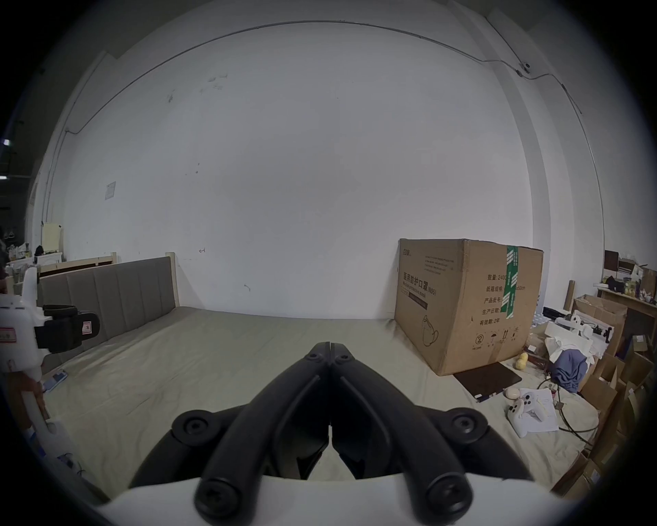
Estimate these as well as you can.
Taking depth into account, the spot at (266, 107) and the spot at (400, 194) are 107.6 cm apart.
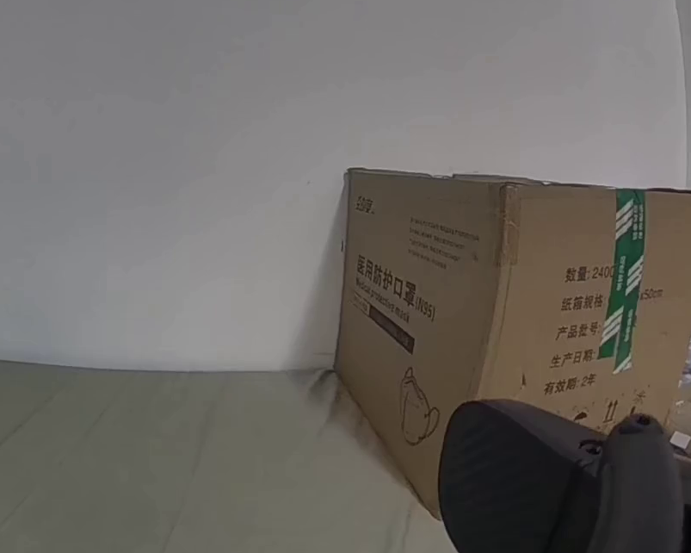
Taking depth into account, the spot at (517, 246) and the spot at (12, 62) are 107.4 cm apart.
